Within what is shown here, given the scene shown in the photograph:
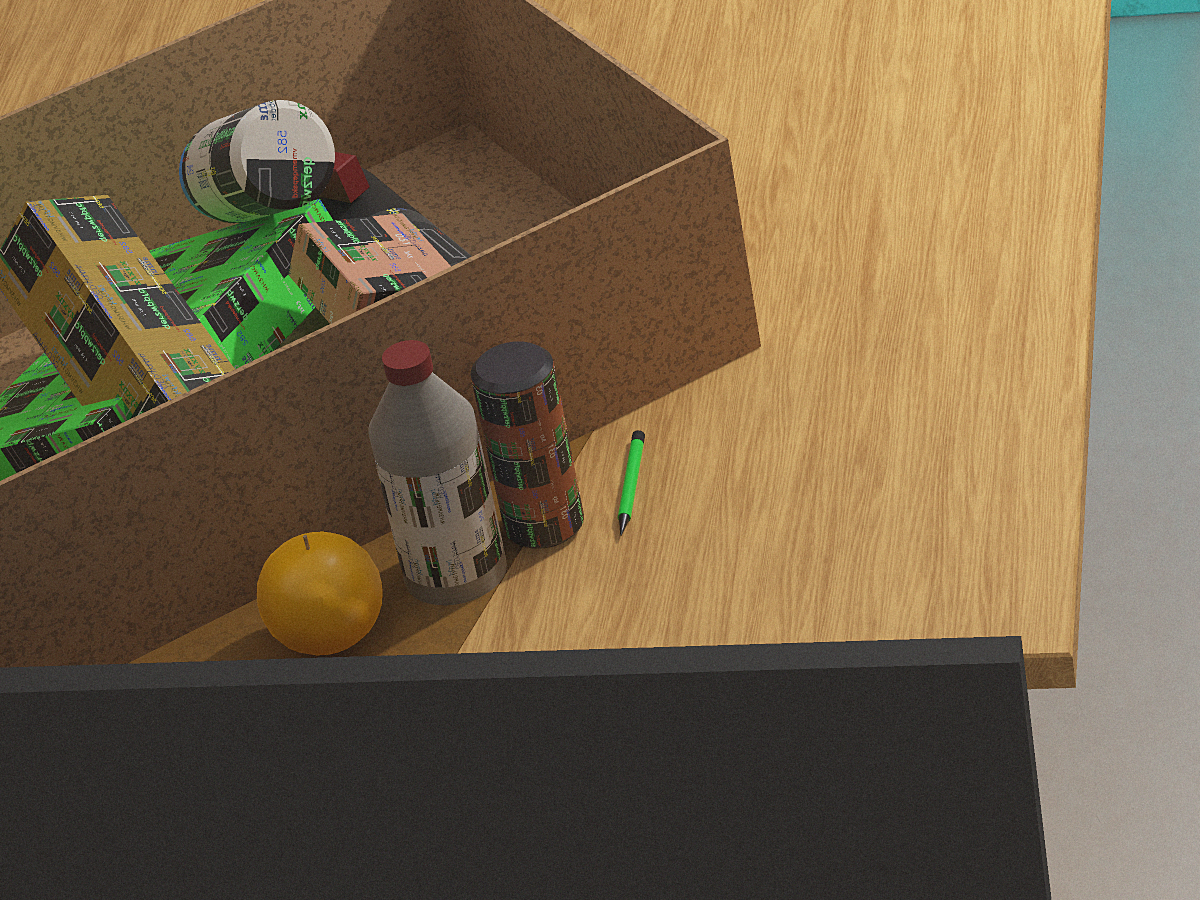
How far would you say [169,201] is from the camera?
2.783 meters

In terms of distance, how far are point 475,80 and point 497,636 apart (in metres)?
0.589

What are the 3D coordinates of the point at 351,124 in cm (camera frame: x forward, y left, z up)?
(283.8, 18.5, 24.3)

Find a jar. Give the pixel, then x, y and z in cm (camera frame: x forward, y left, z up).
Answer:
[257, 162], at (252.6, 22.7, 19.1)

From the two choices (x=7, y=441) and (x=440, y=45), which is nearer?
(x=7, y=441)

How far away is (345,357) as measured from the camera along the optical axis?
2.423 meters

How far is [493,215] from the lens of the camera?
109.74 inches

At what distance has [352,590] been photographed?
7.802ft

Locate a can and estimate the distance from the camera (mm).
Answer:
(527, 444), 2415 mm

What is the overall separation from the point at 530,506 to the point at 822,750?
568 mm

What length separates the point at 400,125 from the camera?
9.391 feet

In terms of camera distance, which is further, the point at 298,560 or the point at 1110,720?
the point at 1110,720

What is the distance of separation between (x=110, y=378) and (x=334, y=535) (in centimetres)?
18.6

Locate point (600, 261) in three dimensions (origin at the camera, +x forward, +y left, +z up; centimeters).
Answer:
(250.0, 0.0, 12.4)

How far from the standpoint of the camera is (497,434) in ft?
7.924

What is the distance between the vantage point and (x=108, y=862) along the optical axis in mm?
2029

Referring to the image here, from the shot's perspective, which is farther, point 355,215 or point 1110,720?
point 1110,720

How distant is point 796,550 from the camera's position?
2.431 meters

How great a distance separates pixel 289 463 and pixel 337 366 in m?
0.071
